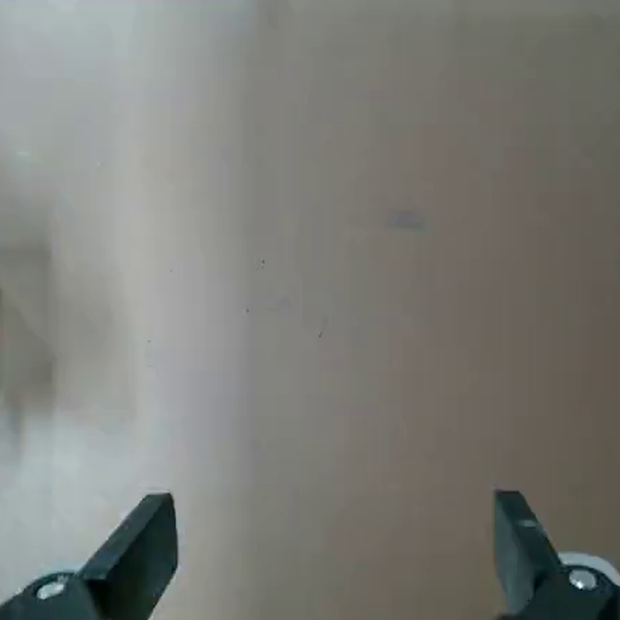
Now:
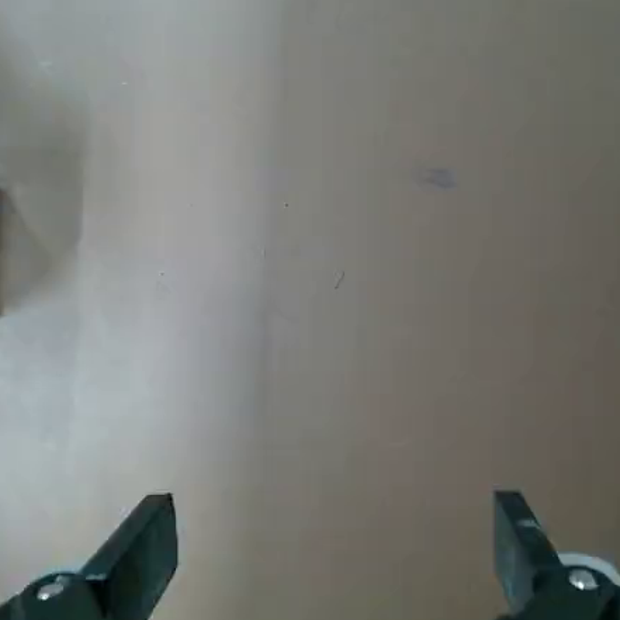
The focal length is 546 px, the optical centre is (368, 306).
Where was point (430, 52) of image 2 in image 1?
[381, 104]
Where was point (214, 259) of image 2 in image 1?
[196, 321]
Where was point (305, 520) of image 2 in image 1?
[312, 570]
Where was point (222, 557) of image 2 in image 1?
[233, 617]
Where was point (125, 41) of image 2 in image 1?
[94, 126]
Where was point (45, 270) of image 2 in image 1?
[35, 350]
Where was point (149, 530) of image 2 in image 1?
on the gripper
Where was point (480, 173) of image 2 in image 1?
[441, 211]
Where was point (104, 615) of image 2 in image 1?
on the gripper
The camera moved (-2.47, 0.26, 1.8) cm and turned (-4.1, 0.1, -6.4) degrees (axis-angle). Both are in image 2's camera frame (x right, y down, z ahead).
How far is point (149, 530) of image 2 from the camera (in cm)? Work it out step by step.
In image 1: it moves with the camera, so can't triangulate
Depth by eye ~ 12.3 cm
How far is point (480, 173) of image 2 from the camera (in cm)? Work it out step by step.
In image 1: (441, 211)
Lens distortion: small
Corrected for the turn = (441, 211) rotated by (4.1, -0.1, 6.4) degrees = (454, 179)
Shift in x = 454 - 480 = -26 px
Pixels from centre = 454 - 368 = 86 px
Depth = (focal length * move right - pixels from centre * move ahead) / shift = (546 * (-2.47) - 86 * 1.8) / (-26) = (-1348.62 - 154.8) / (-26) = -1503.42 / (-26) = 57.8 cm
